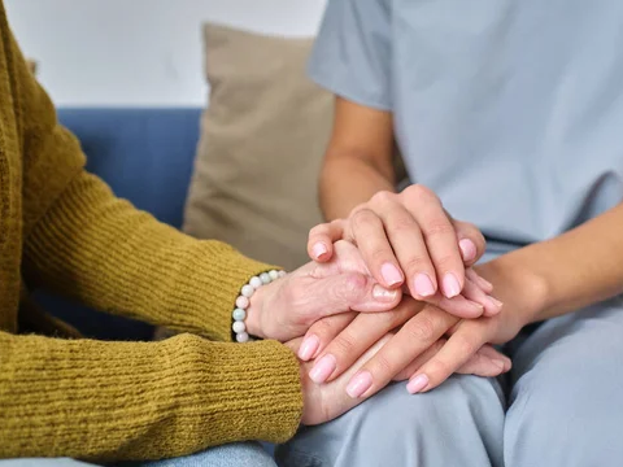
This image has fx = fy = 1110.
(1) The beaded bracelet near 247,300 — how long is it?
Solution: About 0.07 m.
(2) How far does the beaded bracelet near 247,300 lie from the point of view of this shot?
Solution: Roughly 1.03 m from the viewpoint.
(3) Using depth, how far is the beige throw pillow near 260,147 from the beaded bracelet near 247,300?
Solution: My estimate is 0.49 m.
(4) Compute the depth of the beige throw pillow near 260,147 in camera coordinates.
Solution: That's 1.48 m.
